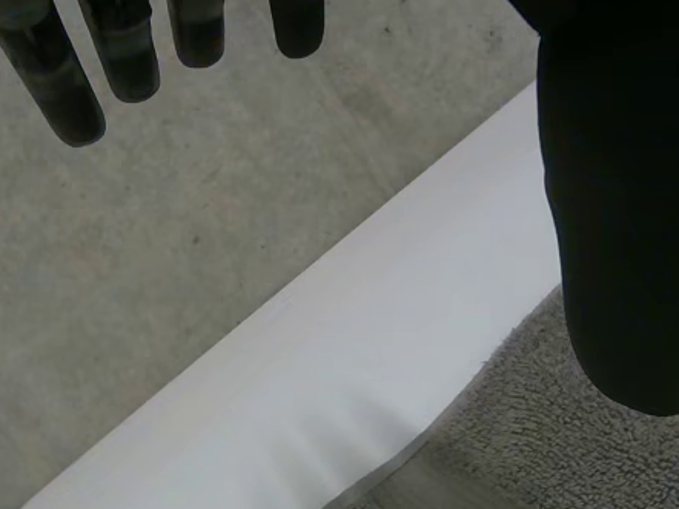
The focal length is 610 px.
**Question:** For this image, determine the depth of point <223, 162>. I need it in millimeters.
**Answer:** The camera is 630 mm from point <223, 162>.

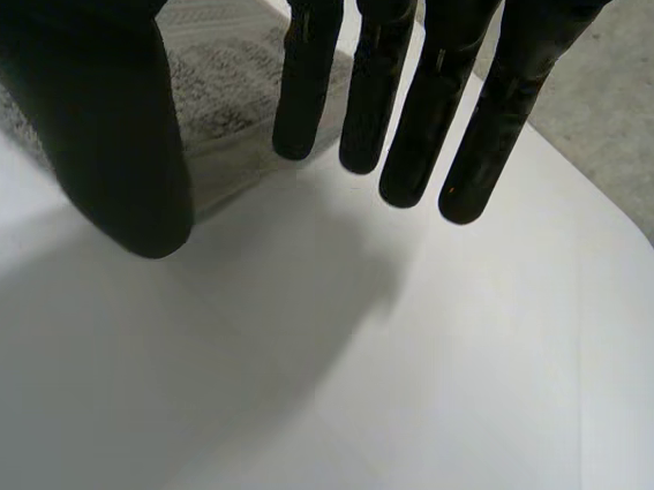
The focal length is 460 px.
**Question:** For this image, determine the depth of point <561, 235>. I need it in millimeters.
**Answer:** The camera is 357 mm from point <561, 235>.

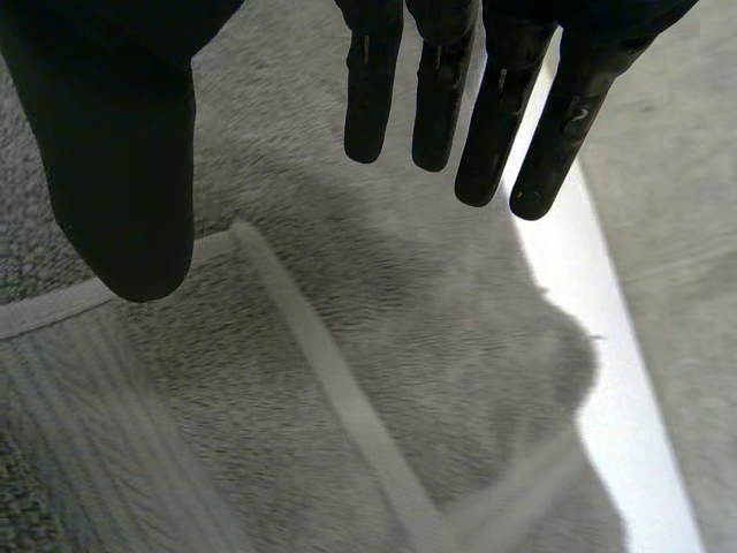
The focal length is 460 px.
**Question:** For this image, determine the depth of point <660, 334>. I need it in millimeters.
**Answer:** The camera is 521 mm from point <660, 334>.

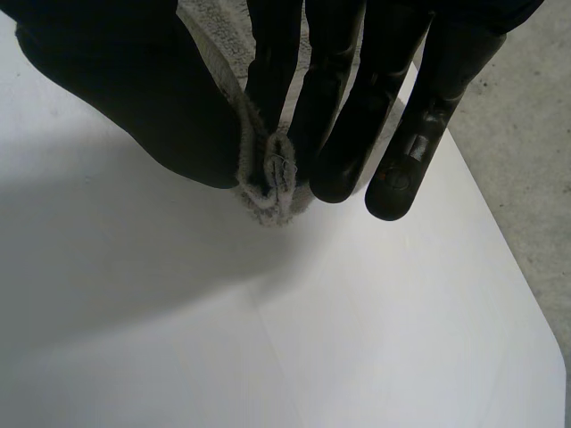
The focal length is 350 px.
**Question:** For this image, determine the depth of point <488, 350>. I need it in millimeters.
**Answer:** The camera is 328 mm from point <488, 350>.

